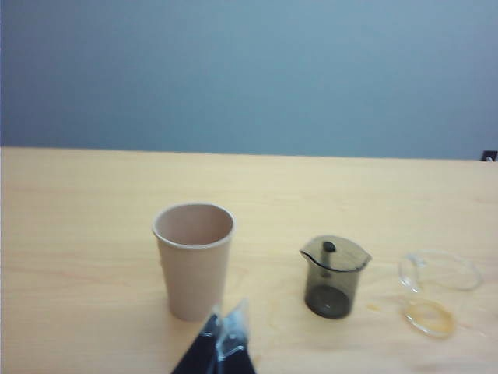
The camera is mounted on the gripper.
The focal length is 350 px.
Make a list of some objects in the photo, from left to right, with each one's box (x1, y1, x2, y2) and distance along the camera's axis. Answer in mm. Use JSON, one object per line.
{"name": "paper cup", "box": [153, 203, 235, 321], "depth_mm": 359}
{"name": "dark transparent pitcher", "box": [300, 235, 371, 319], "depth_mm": 357}
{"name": "clear glass cup", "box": [398, 250, 482, 337], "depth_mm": 406}

